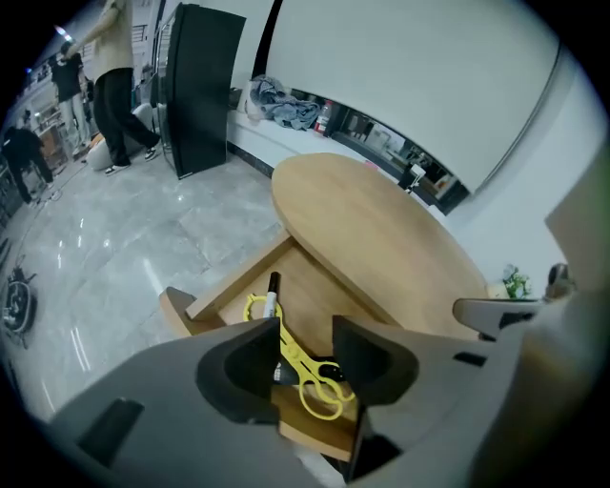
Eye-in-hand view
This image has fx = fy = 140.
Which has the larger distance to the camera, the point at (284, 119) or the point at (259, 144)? The point at (259, 144) is further.
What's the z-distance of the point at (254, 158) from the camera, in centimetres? 95.9cm.
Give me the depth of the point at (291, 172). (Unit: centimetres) Approximately 26.4cm.
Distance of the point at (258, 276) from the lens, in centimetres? Somewhere near 24.9cm.
